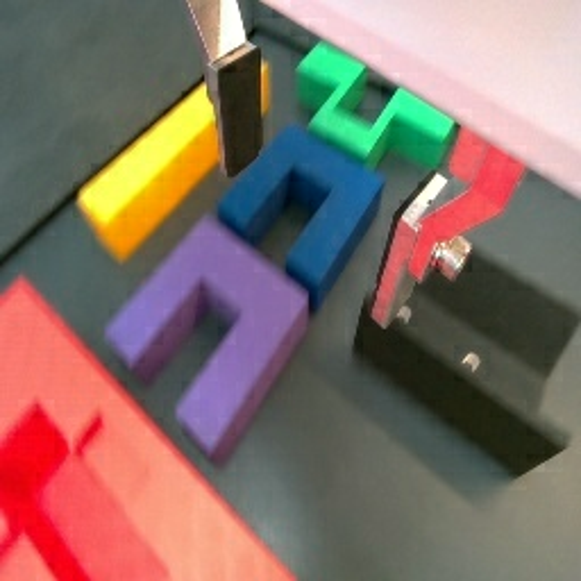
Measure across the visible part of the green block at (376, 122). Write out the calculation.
Physical size ≈ 15.9 cm
Opposite edges: (298, 75), (440, 161)
Size in the image = √((440 - 298)² + (161 - 75)²) = 166 px
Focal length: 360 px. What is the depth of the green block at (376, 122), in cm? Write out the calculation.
Distance = focal length × physical size / size in the image = 360 × 15.9 / 166 = 34.5 cm
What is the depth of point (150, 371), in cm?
24.7
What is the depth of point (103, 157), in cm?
34.3
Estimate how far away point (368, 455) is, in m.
0.228
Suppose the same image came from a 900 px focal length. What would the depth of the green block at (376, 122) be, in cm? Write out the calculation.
Distance = focal length × physical size / size in the image = 900 × 15.9 / 166 = 86.2 cm
